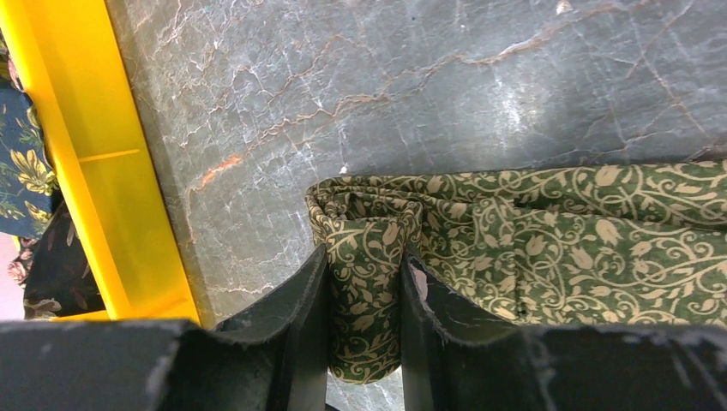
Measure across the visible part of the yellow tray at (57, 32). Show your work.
Actual size ~ 6.1 cm
Edge pixels: (56, 172), (146, 147)
Apparent size = sqrt((146 - 56)**2 + (172 - 147)**2) = 93 px
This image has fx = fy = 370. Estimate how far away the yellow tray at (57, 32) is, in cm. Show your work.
Depth = focal length * actual size / apparent size = 370 * 6.1 / 93 = 24.3 cm
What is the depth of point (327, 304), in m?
0.104
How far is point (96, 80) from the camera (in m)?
0.252
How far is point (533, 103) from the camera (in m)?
0.121
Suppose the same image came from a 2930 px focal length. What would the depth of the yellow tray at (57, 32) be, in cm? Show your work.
Depth = focal length * actual size / apparent size = 2930 * 6.1 / 93 = 192.2 cm
